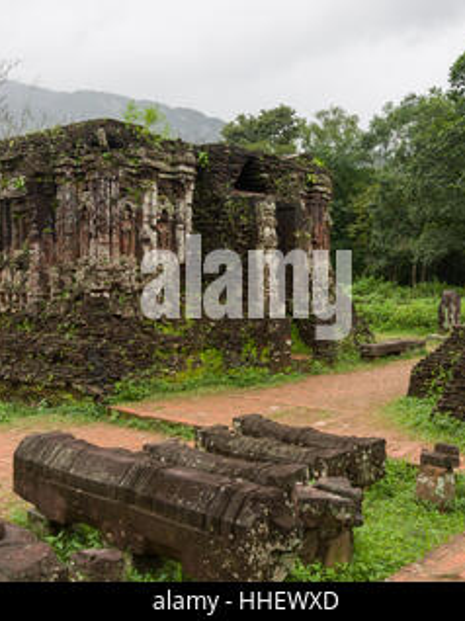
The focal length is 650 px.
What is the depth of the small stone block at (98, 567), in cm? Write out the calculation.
Endpoints: (70, 564), (127, 564)
Real span ~ 28.4 cm
Span in pixels = 127 - 70 = 57 px
Distance from the camera = focal length * real span / span in pixels = 650 * 28.4 / 57 = 323.9 cm
